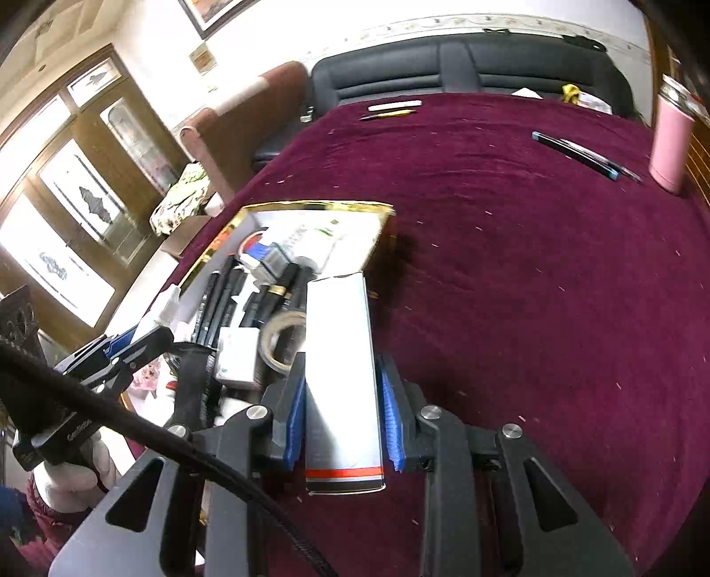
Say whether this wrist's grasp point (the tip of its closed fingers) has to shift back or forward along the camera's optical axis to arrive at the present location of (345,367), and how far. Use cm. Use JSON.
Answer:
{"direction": "back", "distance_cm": 2.6}

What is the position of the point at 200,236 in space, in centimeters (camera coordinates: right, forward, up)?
(-25.7, 44.9, 10.2)

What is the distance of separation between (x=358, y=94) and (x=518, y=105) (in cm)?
114.8

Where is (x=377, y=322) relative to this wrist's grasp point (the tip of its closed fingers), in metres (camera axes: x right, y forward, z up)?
(0.029, 0.098, 0.012)

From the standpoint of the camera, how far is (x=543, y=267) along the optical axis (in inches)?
7.58

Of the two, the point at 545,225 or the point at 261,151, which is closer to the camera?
the point at 545,225

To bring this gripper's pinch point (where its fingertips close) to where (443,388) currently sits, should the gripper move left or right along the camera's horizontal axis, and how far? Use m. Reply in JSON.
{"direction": "right", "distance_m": 0.071}

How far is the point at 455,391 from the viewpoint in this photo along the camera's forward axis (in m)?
0.17

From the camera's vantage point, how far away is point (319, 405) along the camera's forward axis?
0.10 metres

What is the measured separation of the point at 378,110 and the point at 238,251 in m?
0.45

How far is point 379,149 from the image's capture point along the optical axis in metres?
0.41

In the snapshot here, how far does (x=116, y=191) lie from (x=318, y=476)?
127.71 inches

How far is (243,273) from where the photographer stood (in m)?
0.32

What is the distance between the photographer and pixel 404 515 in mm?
132

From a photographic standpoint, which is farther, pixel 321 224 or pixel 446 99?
pixel 446 99

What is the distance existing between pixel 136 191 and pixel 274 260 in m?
3.06

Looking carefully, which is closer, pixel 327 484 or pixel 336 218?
pixel 327 484

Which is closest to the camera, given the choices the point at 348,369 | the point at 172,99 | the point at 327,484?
the point at 327,484

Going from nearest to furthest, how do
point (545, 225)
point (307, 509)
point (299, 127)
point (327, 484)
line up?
point (327, 484) → point (307, 509) → point (545, 225) → point (299, 127)

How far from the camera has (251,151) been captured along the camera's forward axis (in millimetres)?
1292

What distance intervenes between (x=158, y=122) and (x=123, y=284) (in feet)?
6.10

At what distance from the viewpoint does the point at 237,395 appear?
0.686 feet

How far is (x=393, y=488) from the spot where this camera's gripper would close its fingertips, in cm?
10.1

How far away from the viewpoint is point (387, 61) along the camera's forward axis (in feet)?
3.33

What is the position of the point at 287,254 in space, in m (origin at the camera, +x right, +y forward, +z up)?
(-0.058, 0.294, 0.041)

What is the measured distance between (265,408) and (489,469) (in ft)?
0.24

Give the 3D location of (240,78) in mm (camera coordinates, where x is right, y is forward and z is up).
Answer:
(-816, 1599, 1732)
